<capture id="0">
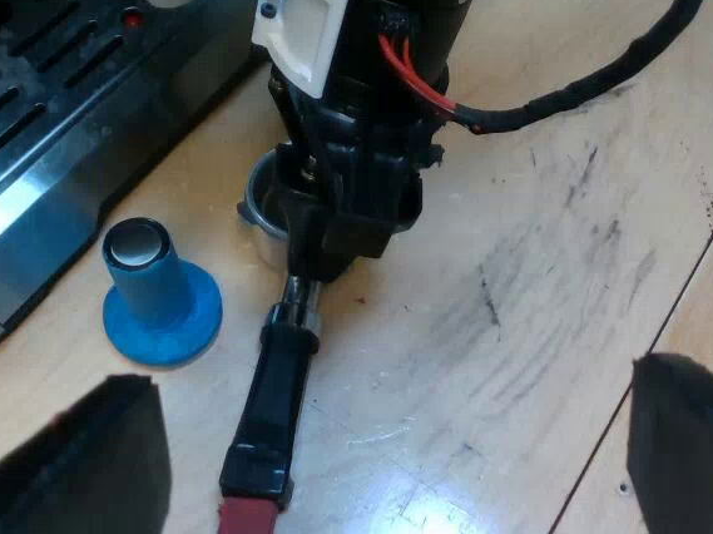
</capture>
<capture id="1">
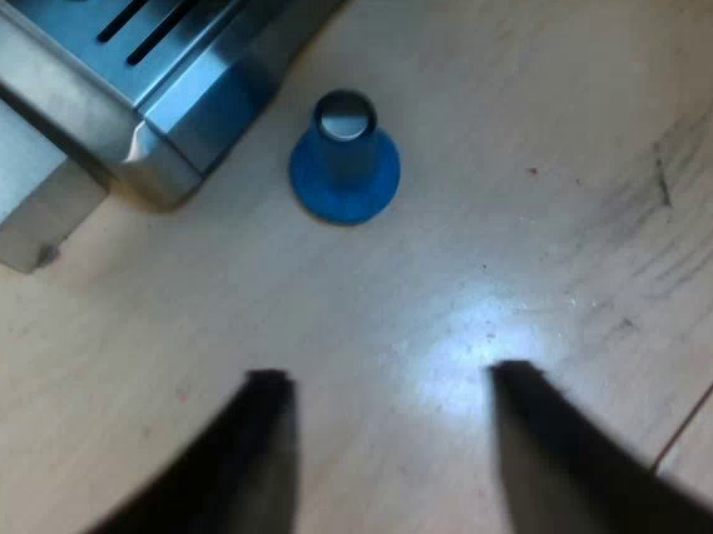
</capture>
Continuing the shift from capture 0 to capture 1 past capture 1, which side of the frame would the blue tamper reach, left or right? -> Right.
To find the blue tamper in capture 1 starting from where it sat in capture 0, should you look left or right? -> Right.
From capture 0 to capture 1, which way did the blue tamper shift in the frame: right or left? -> Right.
